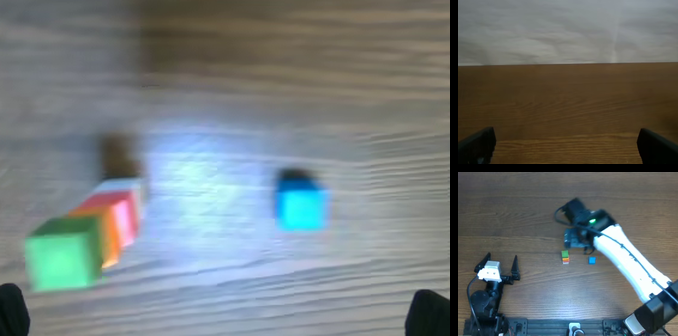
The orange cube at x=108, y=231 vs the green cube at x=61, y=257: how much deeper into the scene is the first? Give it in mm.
Depth difference is 28 mm.
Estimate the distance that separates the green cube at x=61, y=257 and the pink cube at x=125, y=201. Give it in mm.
That's roughly 63 mm.
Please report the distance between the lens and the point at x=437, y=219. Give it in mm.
Looks like 273 mm.
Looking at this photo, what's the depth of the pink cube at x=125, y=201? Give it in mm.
Its depth is about 223 mm.
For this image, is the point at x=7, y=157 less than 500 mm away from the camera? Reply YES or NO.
YES.
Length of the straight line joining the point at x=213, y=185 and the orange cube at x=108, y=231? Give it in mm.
I'd say 92 mm.
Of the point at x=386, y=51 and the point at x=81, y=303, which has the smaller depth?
The point at x=386, y=51 is in front.
